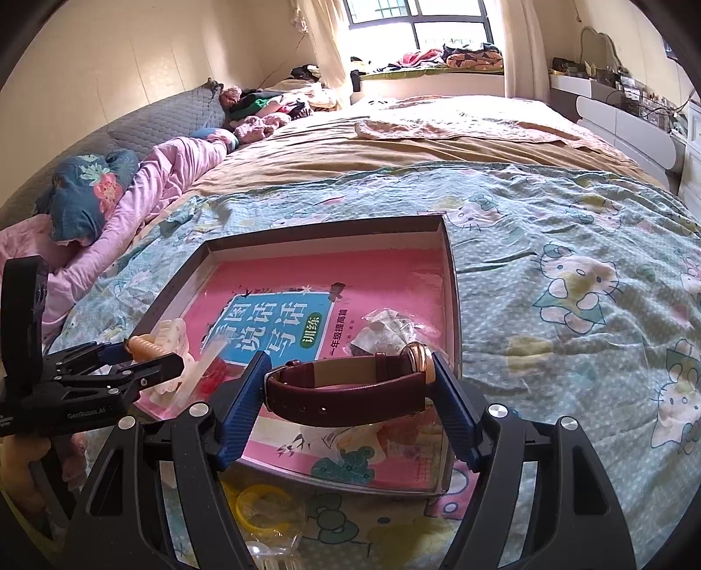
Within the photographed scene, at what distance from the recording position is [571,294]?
0.545ft

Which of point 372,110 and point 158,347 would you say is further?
point 372,110

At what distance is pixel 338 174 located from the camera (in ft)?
1.662

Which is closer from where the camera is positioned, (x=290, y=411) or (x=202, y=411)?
(x=202, y=411)

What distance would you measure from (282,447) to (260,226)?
0.345 meters

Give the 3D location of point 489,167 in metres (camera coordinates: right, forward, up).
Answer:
(0.243, 0.383, 0.208)

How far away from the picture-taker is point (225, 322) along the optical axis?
25.1cm

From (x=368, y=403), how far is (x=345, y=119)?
1.289m

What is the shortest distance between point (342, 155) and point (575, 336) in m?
0.608

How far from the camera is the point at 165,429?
0.209ft

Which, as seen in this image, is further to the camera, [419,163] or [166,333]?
[419,163]

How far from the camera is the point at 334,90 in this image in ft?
6.353

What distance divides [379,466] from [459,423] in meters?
0.086

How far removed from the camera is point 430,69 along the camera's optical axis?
185.1 cm

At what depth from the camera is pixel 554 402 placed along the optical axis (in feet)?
0.403

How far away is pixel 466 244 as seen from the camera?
10.00 inches

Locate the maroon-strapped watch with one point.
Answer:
(350,386)

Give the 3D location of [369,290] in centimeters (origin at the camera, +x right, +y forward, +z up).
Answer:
(1.8, 23.8, -0.2)
